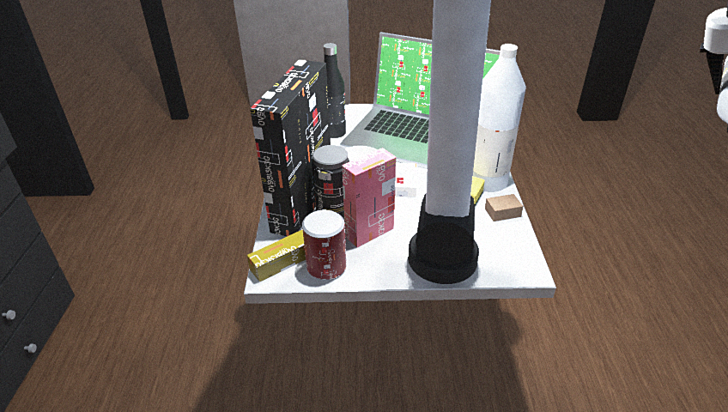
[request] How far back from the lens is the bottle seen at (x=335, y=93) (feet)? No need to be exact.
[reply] About 4 feet.
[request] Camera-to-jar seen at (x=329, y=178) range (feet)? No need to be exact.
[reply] About 3 feet.
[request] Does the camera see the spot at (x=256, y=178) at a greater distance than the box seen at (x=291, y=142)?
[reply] Yes.
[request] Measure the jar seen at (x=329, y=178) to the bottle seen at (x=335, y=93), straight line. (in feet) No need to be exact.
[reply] About 1 foot.
